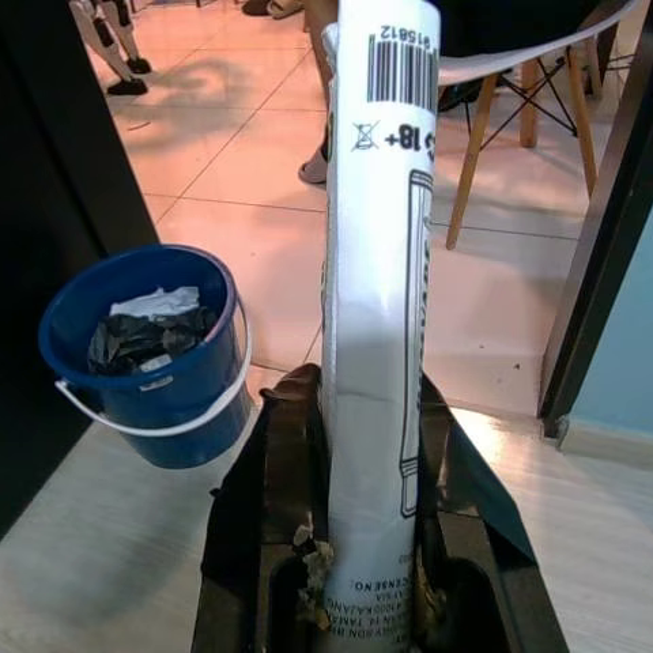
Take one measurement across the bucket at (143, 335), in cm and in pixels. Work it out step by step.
True size ≈ 36.1 cm
Endpoints: (115, 256), (190, 465)
Size in pixels = √((190 - 115)² + (465 - 256)²) = 222 px
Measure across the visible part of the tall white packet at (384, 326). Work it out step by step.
True size ≈ 1.2 cm
Endpoints: (325, 326), (422, 326)
Size in pixels = 422 - 325 = 97 px
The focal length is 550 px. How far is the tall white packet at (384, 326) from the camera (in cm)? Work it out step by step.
Distance from the camera = focal length × true size / size in pixels = 550 × 1.2 / 97 = 6.8 cm
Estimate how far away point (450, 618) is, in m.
0.064
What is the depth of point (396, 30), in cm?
6.3
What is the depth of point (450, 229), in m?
1.221
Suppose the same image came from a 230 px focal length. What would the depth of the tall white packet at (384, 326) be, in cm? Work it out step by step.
Distance from the camera = focal length × true size / size in pixels = 230 × 1.2 / 97 = 2.8 cm
